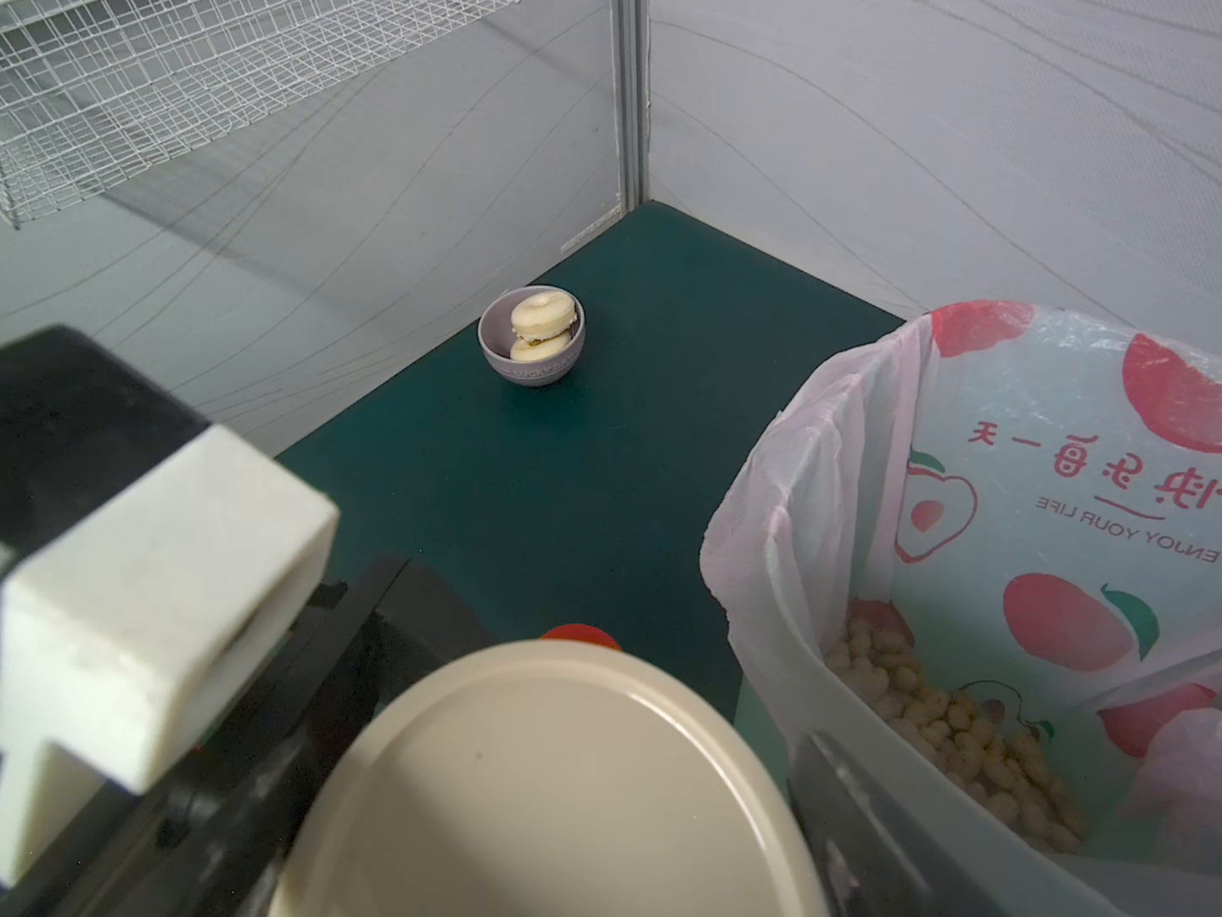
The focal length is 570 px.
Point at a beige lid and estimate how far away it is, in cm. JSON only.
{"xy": [546, 816], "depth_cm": 9.1}
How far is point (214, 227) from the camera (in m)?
0.551
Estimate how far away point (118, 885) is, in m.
0.100
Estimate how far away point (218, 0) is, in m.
0.455
